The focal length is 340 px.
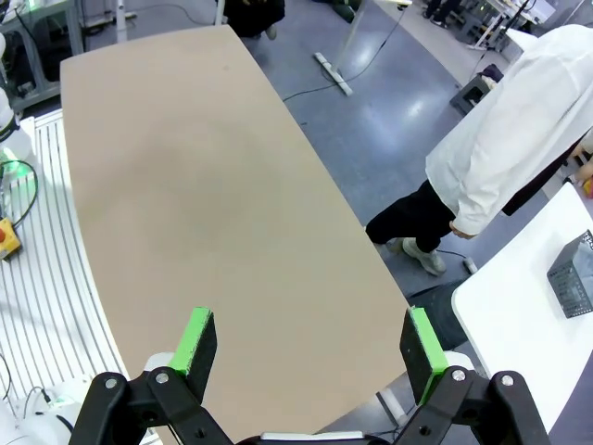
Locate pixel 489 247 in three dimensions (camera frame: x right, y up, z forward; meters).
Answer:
(1.383, -0.129, 2.148)

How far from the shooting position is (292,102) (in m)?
2.21

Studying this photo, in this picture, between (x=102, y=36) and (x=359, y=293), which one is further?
(x=102, y=36)

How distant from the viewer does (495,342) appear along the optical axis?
2.512ft

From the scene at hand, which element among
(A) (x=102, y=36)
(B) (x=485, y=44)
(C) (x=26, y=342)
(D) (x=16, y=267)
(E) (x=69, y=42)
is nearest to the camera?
(C) (x=26, y=342)

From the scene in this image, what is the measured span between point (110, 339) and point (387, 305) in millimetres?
636

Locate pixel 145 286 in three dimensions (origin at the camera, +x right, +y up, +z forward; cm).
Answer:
(-29.7, -11.2, 59.9)

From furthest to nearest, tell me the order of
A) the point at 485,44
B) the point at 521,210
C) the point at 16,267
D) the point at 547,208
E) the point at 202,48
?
1. the point at 485,44
2. the point at 521,210
3. the point at 547,208
4. the point at 202,48
5. the point at 16,267

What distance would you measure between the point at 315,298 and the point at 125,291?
0.39 m

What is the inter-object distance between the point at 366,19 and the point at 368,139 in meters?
1.94

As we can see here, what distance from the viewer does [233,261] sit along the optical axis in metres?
0.67

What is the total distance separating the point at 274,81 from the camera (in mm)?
2270

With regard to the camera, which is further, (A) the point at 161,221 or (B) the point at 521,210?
(B) the point at 521,210

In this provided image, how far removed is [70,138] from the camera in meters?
0.68

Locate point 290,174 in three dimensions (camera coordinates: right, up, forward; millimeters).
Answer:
(-18, 132, 803)

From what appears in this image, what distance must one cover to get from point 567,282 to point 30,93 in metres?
2.88

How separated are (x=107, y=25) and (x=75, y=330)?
2.67 meters

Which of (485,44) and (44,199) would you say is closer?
(44,199)

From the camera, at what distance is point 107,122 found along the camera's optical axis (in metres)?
0.73

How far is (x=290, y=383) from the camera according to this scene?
0.59 m

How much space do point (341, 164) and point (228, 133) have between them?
4.446ft

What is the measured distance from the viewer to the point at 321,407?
1.927ft

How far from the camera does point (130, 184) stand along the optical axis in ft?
2.22
